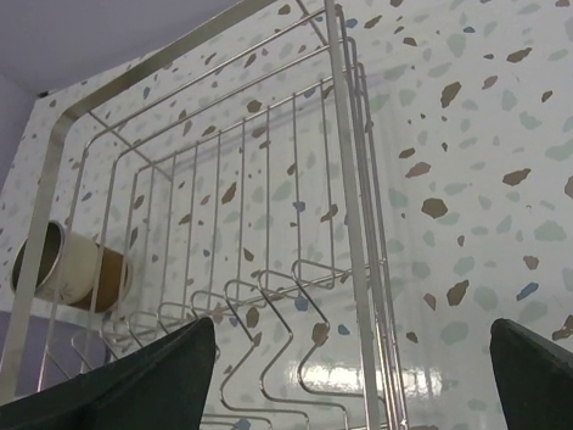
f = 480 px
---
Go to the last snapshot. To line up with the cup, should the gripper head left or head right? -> Left
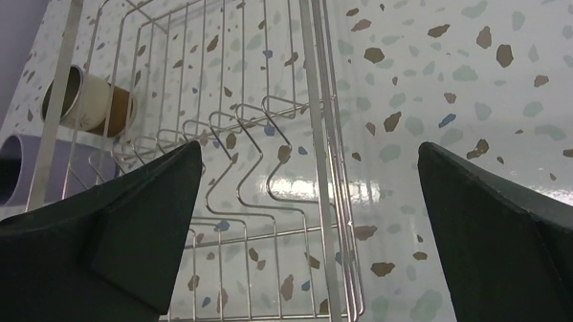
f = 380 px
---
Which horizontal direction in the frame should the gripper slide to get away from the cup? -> Right
